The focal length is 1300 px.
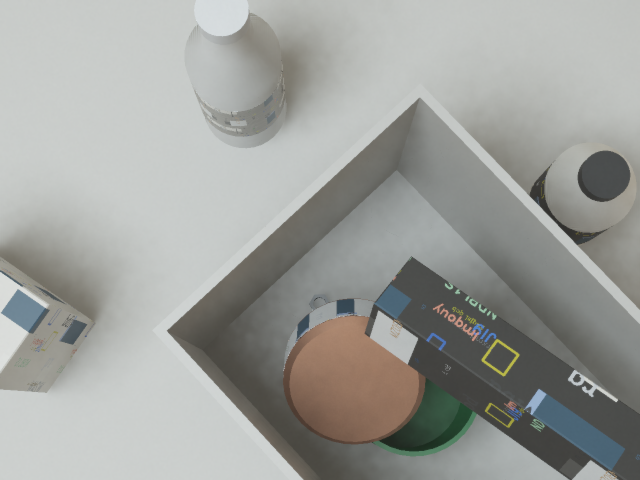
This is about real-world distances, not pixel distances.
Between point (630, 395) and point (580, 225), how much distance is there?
12.3cm

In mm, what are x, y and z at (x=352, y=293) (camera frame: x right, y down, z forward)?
(23, 38, 921)

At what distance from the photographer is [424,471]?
35.62 inches

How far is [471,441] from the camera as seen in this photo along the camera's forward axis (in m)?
0.907

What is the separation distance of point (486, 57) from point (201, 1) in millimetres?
299

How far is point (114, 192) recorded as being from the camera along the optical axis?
3.063 ft

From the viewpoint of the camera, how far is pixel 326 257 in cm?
92.4

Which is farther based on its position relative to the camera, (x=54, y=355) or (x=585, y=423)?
(x=54, y=355)

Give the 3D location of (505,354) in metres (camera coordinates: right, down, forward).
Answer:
(0.101, 0.062, 0.707)

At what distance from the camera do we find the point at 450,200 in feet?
2.824

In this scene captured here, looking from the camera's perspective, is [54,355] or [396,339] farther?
[54,355]

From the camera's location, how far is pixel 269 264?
31.95 inches

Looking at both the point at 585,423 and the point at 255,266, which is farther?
the point at 255,266

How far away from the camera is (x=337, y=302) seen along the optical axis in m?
0.782

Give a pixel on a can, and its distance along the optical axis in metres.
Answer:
(347, 377), 0.769 metres

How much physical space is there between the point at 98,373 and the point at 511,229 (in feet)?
1.050

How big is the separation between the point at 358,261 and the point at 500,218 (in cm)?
16.7

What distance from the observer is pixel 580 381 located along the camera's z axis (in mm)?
704
